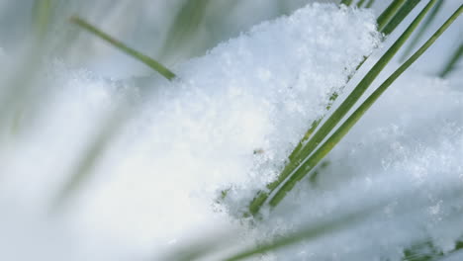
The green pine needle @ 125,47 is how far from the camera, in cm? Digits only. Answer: 12
